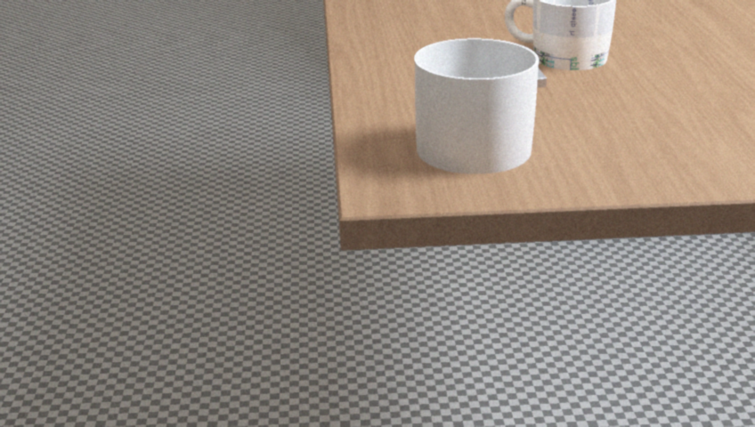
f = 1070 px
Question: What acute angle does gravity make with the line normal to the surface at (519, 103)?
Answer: 89°.

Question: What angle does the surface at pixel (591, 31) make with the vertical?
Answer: 3°.

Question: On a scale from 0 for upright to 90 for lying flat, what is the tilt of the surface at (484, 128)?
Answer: 1°.

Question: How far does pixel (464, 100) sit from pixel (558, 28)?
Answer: 11.1 inches.

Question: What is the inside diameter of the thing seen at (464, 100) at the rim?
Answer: 4.0 inches.

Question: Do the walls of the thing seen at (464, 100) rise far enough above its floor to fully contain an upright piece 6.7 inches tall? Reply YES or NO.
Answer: NO.

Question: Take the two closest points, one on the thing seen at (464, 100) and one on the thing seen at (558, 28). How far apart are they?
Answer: 7.0 inches.

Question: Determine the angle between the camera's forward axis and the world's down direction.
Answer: 63°.

